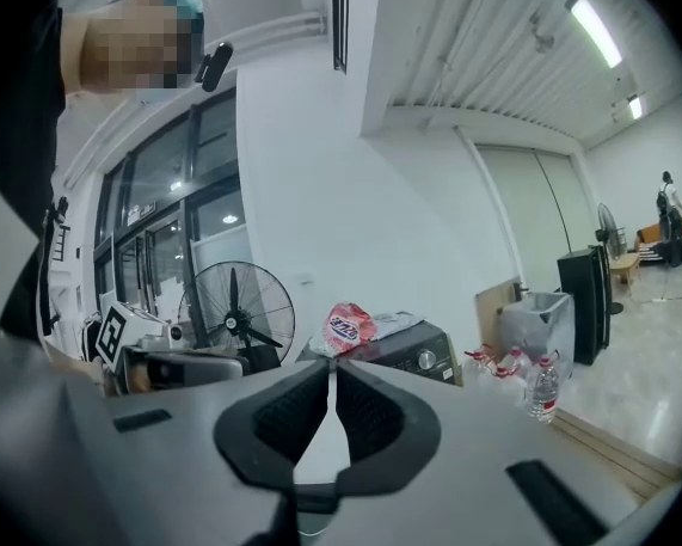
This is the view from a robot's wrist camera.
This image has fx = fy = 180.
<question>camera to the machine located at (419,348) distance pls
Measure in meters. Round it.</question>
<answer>0.57 meters</answer>
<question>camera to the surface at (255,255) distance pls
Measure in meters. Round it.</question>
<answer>1.36 meters</answer>
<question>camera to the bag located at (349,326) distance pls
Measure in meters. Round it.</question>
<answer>0.74 meters</answer>
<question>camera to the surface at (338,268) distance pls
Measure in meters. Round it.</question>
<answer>1.37 meters</answer>
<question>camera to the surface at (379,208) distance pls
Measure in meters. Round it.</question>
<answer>1.41 meters</answer>
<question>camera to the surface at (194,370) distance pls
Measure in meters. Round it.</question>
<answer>0.11 meters</answer>
